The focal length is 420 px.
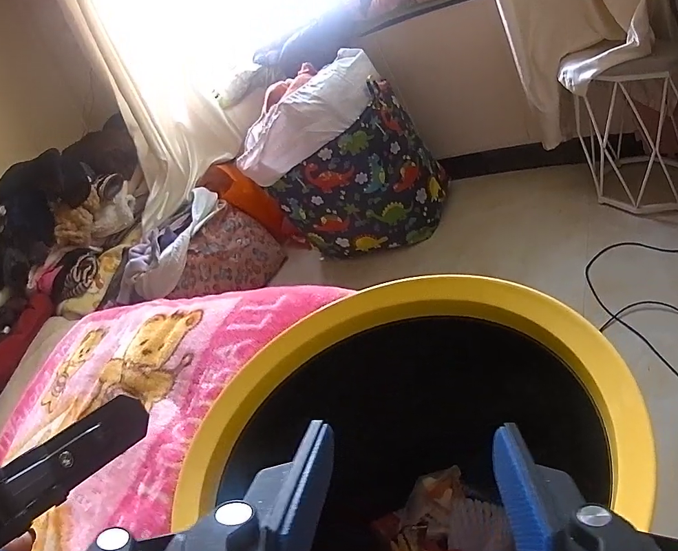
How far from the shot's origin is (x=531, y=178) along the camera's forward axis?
1.295 m

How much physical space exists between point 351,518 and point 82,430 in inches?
11.39

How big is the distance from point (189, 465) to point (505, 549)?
240 mm

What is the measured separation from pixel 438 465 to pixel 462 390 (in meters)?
0.106

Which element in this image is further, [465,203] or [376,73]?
[465,203]

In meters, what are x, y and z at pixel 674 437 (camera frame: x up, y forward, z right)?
(-0.253, 0.489, 0.540)

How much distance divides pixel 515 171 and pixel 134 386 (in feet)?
4.472

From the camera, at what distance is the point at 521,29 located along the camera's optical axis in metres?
0.907

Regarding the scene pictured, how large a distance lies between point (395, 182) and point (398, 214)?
101mm

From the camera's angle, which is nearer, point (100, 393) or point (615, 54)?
point (100, 393)

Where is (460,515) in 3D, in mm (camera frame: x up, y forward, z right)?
(-191, 289, 92)

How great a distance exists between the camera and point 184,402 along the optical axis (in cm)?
39.1

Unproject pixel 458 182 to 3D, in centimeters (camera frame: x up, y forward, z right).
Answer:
(35.4, 150.6, 43.3)

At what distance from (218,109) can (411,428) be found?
168.9cm

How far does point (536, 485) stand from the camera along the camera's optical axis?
3.11 inches

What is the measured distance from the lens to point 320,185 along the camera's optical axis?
47.96 inches

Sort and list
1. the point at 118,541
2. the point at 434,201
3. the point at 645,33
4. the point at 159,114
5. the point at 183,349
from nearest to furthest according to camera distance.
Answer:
the point at 118,541 → the point at 183,349 → the point at 645,33 → the point at 434,201 → the point at 159,114

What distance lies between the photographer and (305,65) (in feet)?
4.243

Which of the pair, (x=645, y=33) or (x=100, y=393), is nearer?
(x=100, y=393)

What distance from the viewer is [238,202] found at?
168.8cm

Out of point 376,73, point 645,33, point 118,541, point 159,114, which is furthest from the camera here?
point 159,114

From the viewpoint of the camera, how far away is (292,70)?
143.9 cm

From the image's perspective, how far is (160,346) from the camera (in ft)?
1.624
